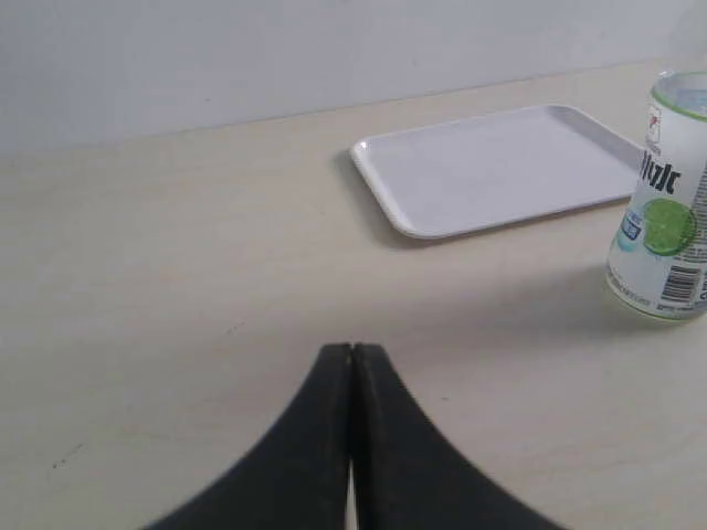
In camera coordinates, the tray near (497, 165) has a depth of 539 mm.
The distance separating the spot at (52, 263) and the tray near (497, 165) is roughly 413 mm.
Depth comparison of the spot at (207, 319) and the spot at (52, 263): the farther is the spot at (52, 263).
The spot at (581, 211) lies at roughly 463 mm from the camera.
